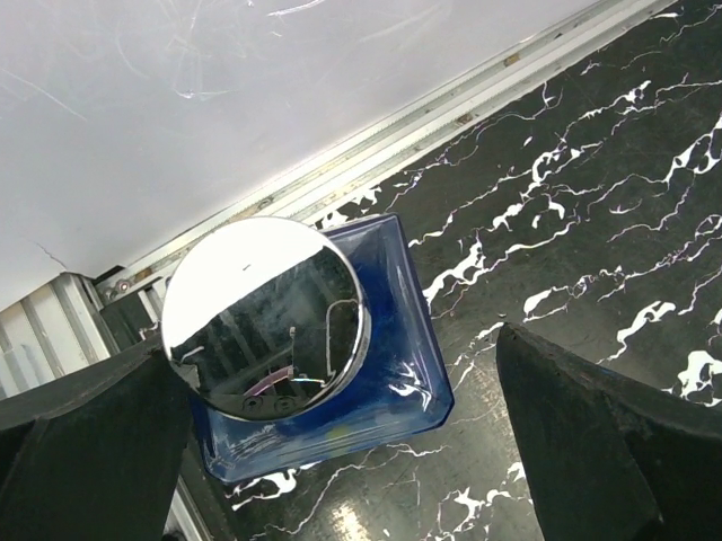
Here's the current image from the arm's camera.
Question: So how far away from us is the spot at (537, 77) in this picture?
Answer: ~41.7 centimetres.

Question: Need depth of the spot at (276, 123) from the camera.
Answer: ~37.2 centimetres.

Question: Say the depth of the spot at (139, 106).
Answer: ~28.1 centimetres.

Question: How much extra distance from the camera does the spot at (77, 178) have compared with the spot at (564, 363)?
Answer: ~19.9 centimetres.

